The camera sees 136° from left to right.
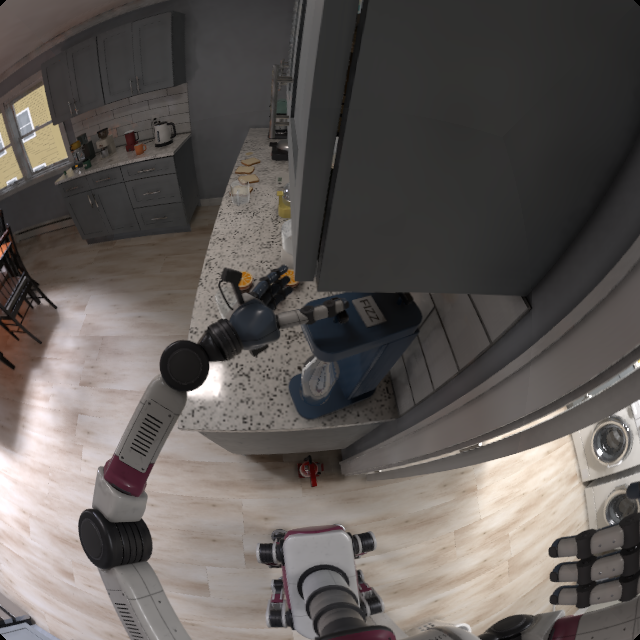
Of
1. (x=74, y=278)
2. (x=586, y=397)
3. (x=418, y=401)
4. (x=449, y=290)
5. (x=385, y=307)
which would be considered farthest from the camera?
(x=74, y=278)

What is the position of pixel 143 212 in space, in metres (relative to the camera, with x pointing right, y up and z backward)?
(-1.723, 1.049, -2.103)

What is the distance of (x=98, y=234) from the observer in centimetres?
214.6

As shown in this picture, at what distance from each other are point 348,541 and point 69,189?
3.40 m

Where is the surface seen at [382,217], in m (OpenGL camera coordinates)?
(0.048, 0.079, -0.194)

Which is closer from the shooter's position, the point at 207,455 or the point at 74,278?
the point at 207,455

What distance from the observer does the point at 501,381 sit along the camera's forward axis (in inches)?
13.32

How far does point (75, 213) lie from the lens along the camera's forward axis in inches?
72.96

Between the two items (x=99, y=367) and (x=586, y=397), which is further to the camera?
(x=99, y=367)

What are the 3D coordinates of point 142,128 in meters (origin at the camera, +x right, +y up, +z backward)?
(-1.769, 1.909, -1.799)

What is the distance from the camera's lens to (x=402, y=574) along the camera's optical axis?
1048mm

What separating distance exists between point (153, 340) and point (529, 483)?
122.14 inches

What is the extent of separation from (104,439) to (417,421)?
1882 millimetres

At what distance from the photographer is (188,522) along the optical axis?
3.661 feet

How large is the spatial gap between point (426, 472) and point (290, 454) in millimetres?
907

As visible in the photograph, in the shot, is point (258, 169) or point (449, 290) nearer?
point (449, 290)

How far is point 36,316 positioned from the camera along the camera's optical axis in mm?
1646

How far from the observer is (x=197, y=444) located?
1.40 meters

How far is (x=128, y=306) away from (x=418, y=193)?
2393 mm

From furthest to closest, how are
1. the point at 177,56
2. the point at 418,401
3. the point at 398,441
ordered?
the point at 177,56 → the point at 398,441 → the point at 418,401

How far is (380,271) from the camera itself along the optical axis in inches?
9.68

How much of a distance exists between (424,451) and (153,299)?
7.209ft

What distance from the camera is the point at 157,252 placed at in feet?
7.41
